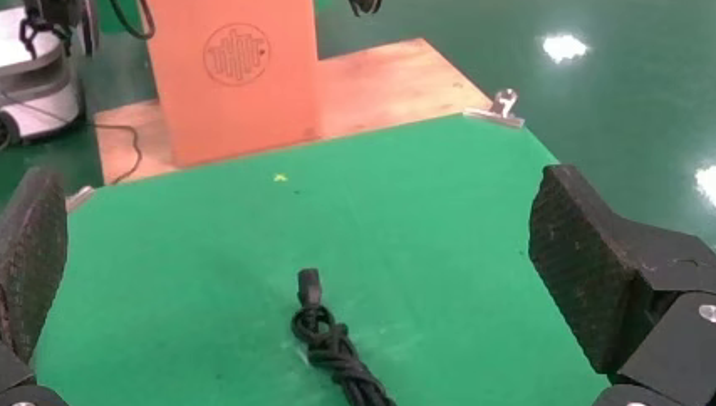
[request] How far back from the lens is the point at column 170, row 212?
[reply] Around 30.2 inches.
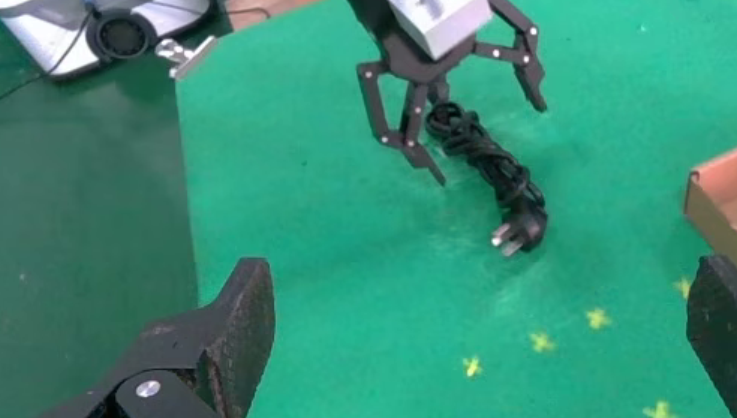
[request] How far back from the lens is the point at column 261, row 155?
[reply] Around 24.3 inches.
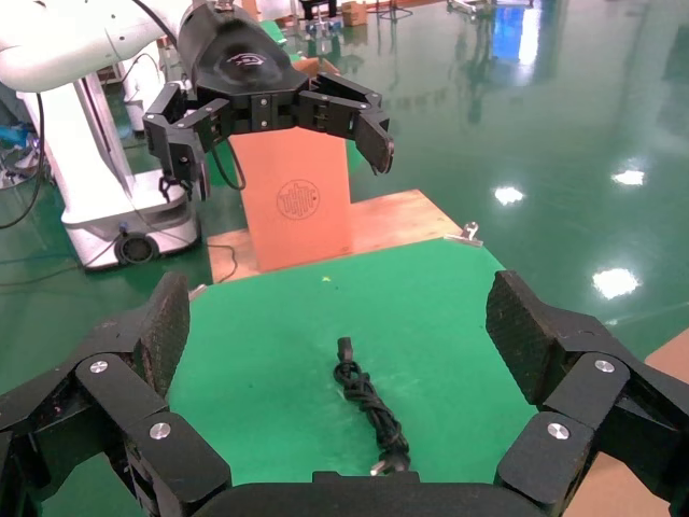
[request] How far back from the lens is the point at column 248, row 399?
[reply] Around 24.0 inches.
